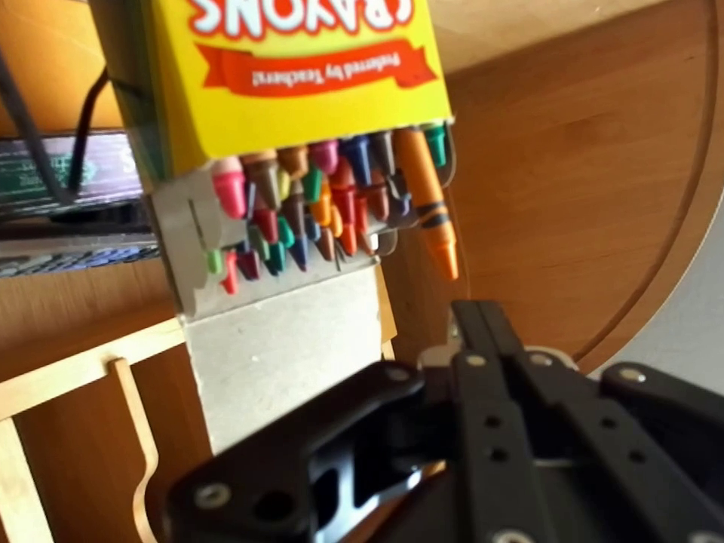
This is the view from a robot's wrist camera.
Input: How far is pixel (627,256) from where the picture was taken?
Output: about 504 millimeters
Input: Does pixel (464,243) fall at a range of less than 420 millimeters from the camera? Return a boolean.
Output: false
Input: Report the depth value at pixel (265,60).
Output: about 123 millimeters
